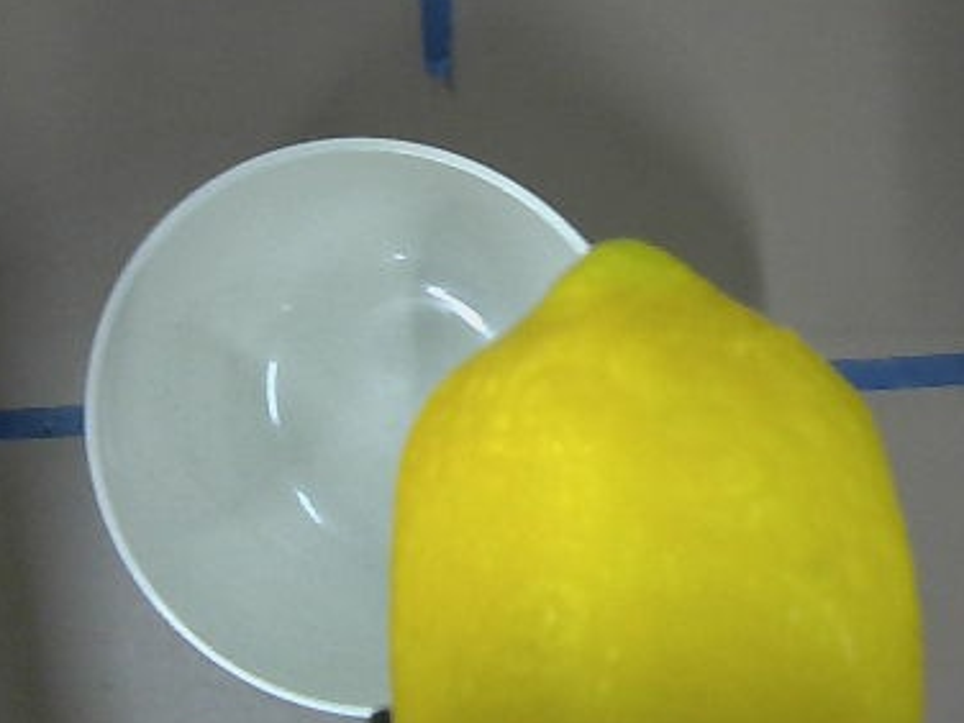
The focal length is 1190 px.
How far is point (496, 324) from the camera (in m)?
0.370
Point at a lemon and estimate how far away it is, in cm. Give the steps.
Pixel: (655, 614)
Opposite edges: (393, 597), (914, 597)
Apparent span = 914 - 393 = 521 px
Physical span ~ 5.7 cm
Distance from the camera = focal length * physical span / apparent span = 1190 * 5.7 / 521 = 13.0 cm
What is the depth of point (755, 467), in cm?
12.3
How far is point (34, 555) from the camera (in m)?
0.398
